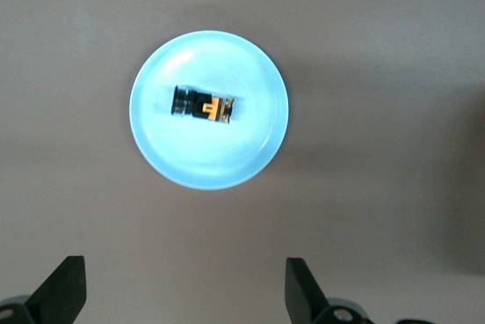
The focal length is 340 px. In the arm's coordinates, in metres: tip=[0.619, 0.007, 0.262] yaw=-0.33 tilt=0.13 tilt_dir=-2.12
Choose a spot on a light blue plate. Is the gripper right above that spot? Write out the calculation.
Light blue plate: pixel (202, 154)
Where the gripper would land: (204, 150)
Error right in the image ≈ -0.002 m
Error up in the image ≈ -0.005 m
Image right, in the arm's axes = (cos(yaw), sin(yaw)) = (cos(-0.33), sin(-0.33)) = (0.946, -0.324)
Image up, in the arm's axes = (-sin(yaw), cos(yaw)) = (0.324, 0.946)
Move = error right × image right + error up × image up = -0.002 × (0.946, -0.324) + (-0.005) × (0.324, 0.946) = (-0.004, -0.004) m
Target = tip + move = (0.619, 0.007) + (-0.004, -0.004) = (0.615, 0.003) m
Distance to move = √((-0.004)² + (-0.004)²) = 0.006 m
Lined up (within 0.02 m)? 0.006 < 0.02, so yes
